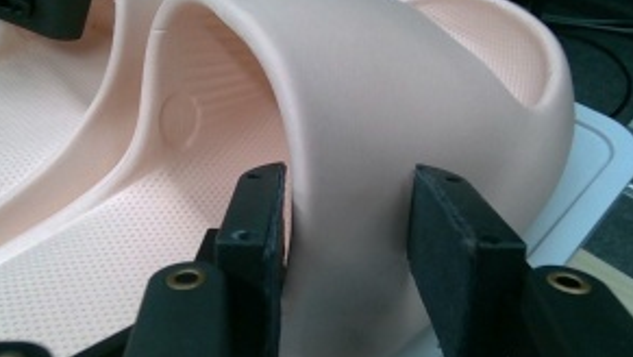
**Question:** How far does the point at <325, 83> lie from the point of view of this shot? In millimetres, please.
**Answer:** 91 millimetres

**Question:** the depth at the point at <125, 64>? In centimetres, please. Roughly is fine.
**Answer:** 15 centimetres

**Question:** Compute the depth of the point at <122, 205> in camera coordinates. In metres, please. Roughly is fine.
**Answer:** 0.14 metres

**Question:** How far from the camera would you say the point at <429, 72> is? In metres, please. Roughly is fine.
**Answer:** 0.12 metres

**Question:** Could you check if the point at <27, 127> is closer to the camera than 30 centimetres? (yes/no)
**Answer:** Yes

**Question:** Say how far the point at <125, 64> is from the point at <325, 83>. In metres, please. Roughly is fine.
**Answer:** 0.09 metres

